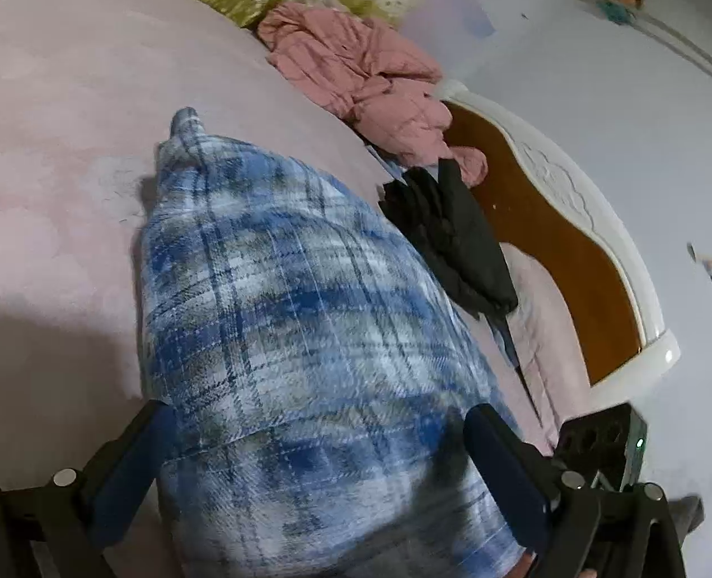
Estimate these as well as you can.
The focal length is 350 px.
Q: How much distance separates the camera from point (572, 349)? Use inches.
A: 25.3
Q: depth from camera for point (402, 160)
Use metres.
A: 0.873
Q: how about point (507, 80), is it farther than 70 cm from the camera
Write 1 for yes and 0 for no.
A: 1
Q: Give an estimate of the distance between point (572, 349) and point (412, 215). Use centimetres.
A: 47.4
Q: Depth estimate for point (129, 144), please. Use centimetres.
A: 17.4
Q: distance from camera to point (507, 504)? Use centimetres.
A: 7.4
